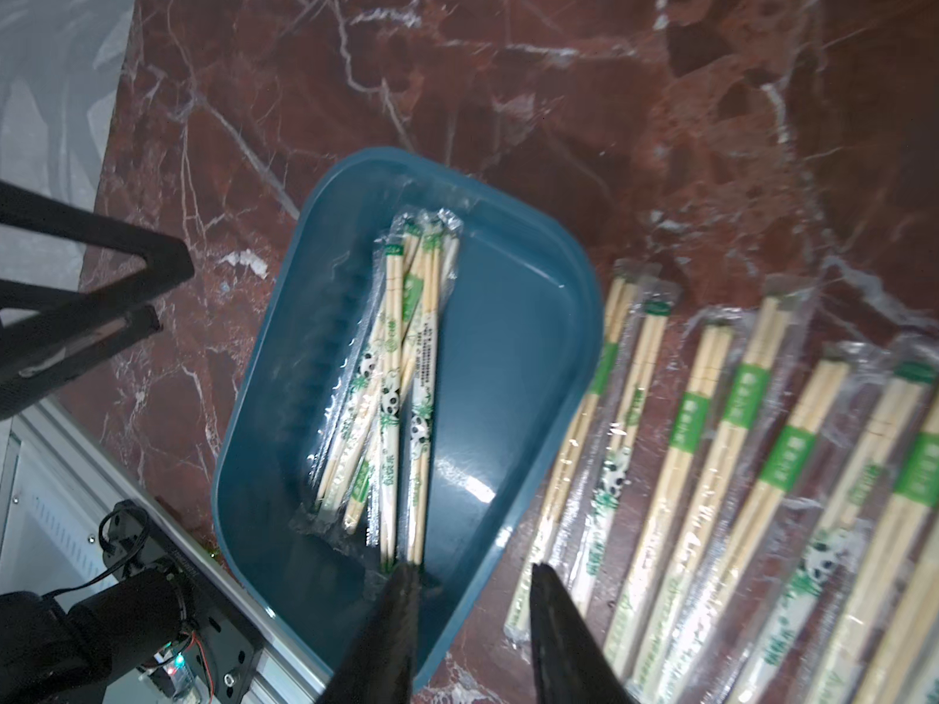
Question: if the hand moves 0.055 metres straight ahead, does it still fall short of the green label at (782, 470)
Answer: yes

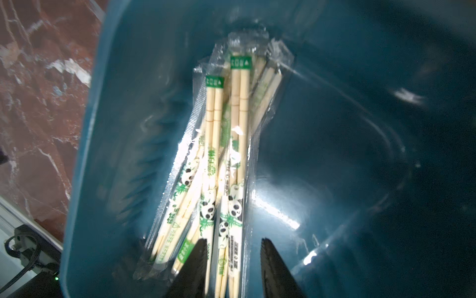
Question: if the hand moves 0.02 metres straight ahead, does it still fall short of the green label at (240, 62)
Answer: yes

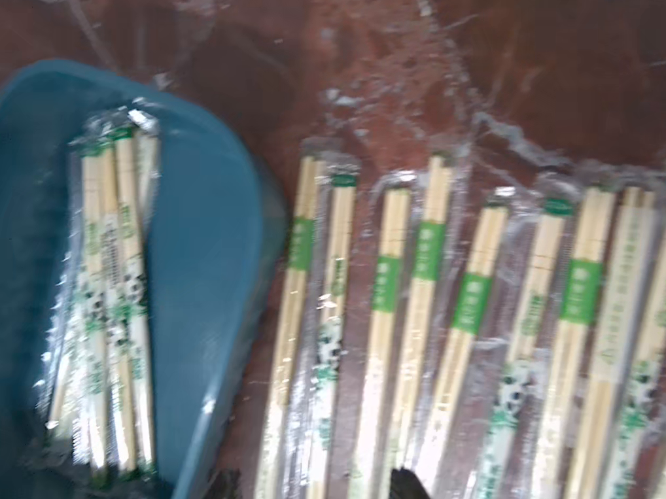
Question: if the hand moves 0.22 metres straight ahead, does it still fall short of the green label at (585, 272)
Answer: no

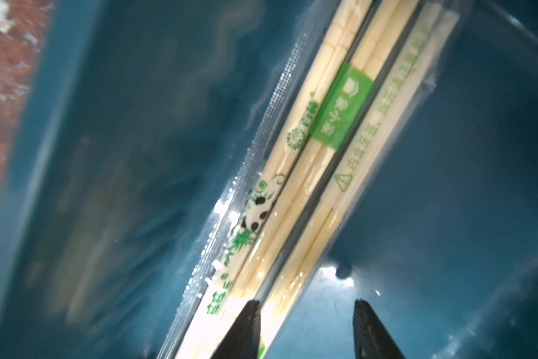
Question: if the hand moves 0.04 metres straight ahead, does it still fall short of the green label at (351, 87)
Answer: no

